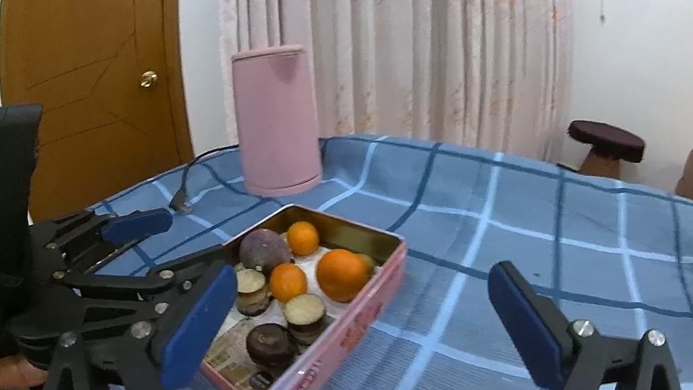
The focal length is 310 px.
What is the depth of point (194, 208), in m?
0.42
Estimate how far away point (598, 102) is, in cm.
183.9
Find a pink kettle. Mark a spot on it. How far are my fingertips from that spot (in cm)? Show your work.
Where the fingertips would meet: pixel (363, 261), depth ≈ 12.9 cm
Pink kettle: pixel (271, 80), depth ≈ 40.3 cm
Ahead = object depth - fingertip depth = 40.3 - 12.9 = 27.4 cm
Right of the fingertips ≈ -12.7 cm
Down from the fingertips ≈ -17.4 cm
Distance = √(ahead² + right² + down²) = √(27.4² + (-12.7)² + (-17.4)²) = 34.9 cm
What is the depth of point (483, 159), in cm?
43.5
